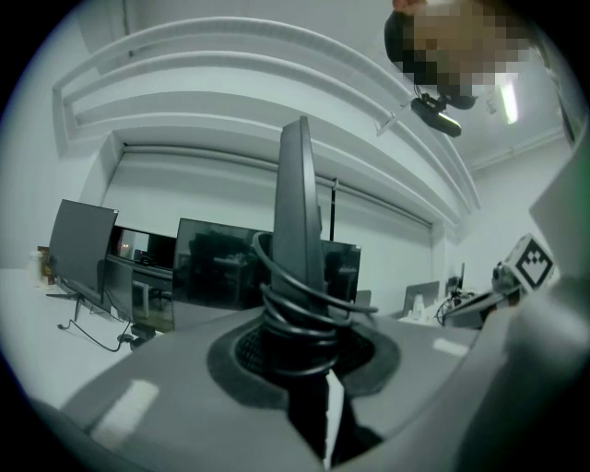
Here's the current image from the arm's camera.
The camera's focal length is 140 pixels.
point [244, 126] or point [352, 300] farther away: Point [244, 126].
point [348, 182] depth from viewpoint: 1048 millimetres.
camera-nearest of point [391, 149] and point [401, 187]: Point [391, 149].
closest between point [352, 268] and point [325, 164]: Point [352, 268].
